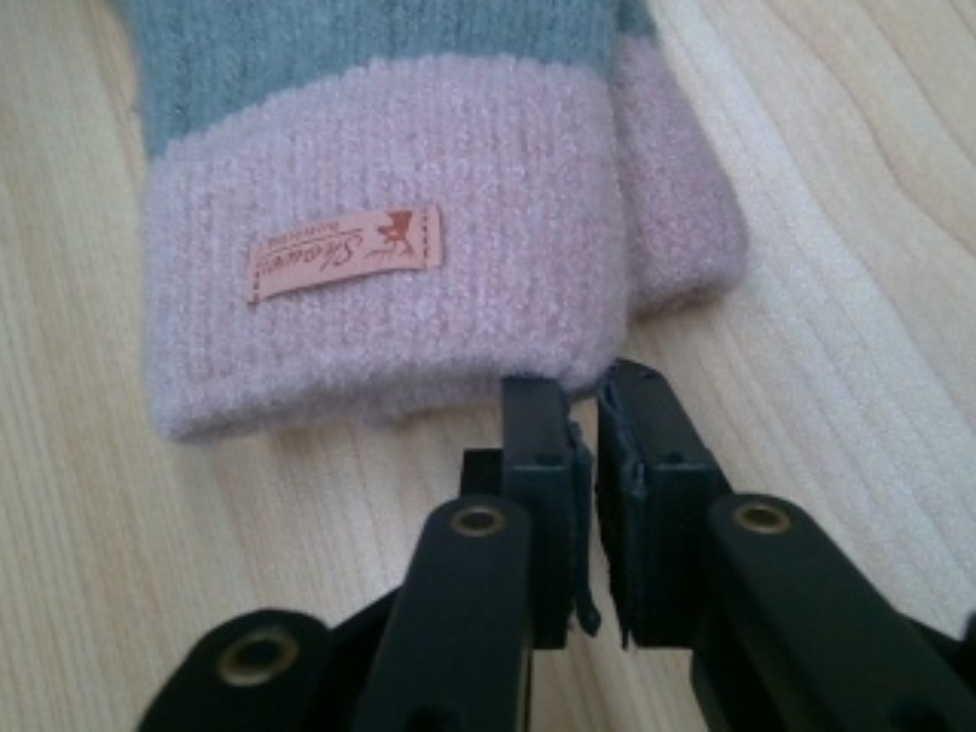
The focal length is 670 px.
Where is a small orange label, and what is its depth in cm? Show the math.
Location: (346, 254)
Edges: (248, 269), (439, 230)
Apparent size = √((439 − 248)² + (269 − 230)²) = 195 px
True size ≈ 3.3 cm
Depth = focal length × true size ÷ apparent size = 670 × 3.3 ÷ 195 = 11.3 cm
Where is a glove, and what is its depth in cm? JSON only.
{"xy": [333, 59], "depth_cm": 12.1}
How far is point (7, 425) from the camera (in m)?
0.136
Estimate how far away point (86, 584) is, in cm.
12.8
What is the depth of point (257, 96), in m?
0.123
